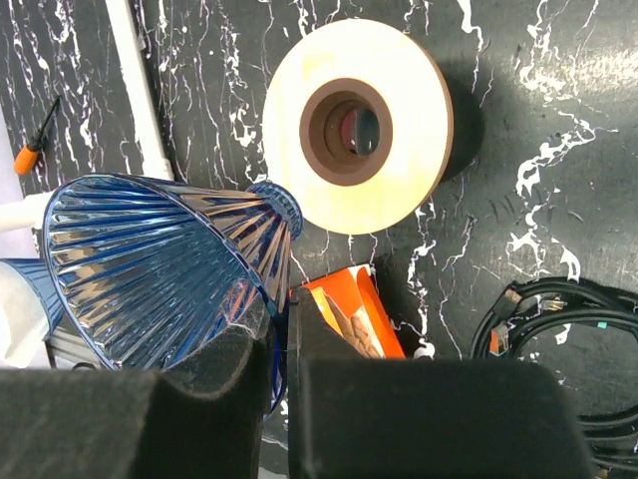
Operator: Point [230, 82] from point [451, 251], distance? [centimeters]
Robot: 29.2
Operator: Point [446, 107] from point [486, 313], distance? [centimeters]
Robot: 21.8
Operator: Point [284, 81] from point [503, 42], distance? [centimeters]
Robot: 17.6
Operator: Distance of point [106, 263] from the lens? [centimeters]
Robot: 15.2
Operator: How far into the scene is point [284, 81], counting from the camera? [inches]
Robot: 10.4
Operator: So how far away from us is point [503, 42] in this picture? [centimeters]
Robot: 32.4
